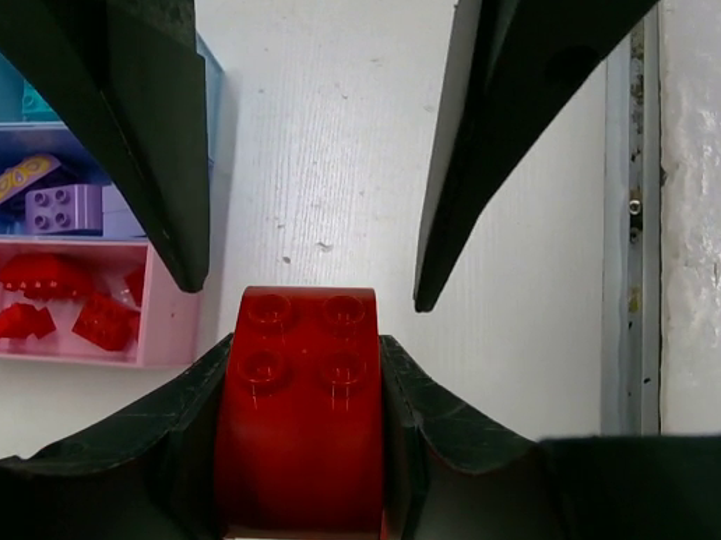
Does the camera see the spot at pixel (323, 366) at a greater distance than the spot at pixel (398, 427)?
yes
How far is the spot at pixel (471, 267) located from the spot at pixel (424, 396) in centimetres? No need to be exact. Number only.
27
I need to know: is the spot at pixel (570, 36) over 13 centimetres from the camera?
no
how about the spot at pixel (471, 267), is it farther than 87 centimetres from the camera
no
How far away from the viewer does the spot at pixel (471, 391) sit in centimetres? No need to be exact. Number only.
35
What distance is the spot at pixel (238, 469) from the camera at in centimetres? No need to be exact. Number only.
10
what is distance of the spot at pixel (424, 396) to the camera
(in centimetres) No need to be exact. Number only.
10
I want to know how far the spot at pixel (238, 469) is from the spot at pixel (570, 36). (in centimetres) No need to be exact. Number only.
9
